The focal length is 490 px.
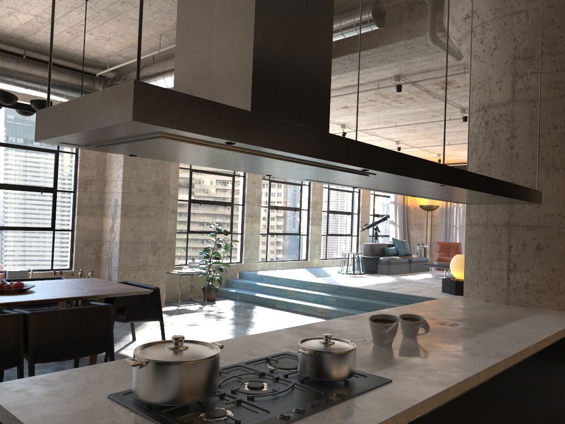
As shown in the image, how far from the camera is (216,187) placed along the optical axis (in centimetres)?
1012

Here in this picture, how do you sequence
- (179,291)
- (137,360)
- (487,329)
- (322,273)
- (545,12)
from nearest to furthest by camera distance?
(137,360), (487,329), (545,12), (179,291), (322,273)

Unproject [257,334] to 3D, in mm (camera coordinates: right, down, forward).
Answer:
(-120, 598, 2395)

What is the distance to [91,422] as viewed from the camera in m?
1.28

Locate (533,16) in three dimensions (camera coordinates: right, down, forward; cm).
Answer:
(186, -144, 362)

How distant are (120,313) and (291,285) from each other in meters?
4.50

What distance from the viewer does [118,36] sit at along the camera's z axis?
6.21 m

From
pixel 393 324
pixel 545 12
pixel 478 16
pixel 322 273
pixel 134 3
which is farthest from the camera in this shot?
pixel 322 273

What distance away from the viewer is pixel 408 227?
15.5 m

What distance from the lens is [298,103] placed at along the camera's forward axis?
5.17 feet

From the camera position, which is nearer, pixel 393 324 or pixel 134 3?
pixel 393 324

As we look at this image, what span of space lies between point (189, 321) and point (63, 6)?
4.46 metres

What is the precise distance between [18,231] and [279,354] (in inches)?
260

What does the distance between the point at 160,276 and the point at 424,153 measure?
8.59 meters

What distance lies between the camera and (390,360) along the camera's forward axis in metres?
2.02

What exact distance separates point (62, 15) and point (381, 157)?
5.22 meters

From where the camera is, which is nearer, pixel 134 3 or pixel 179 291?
pixel 134 3

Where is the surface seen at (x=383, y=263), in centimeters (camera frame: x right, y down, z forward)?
(229, 116, 1108)

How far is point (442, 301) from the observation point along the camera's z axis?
12.3 feet

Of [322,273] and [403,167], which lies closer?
[403,167]

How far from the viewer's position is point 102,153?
8214 mm

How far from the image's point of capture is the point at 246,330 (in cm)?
680

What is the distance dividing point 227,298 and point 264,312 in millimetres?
1547
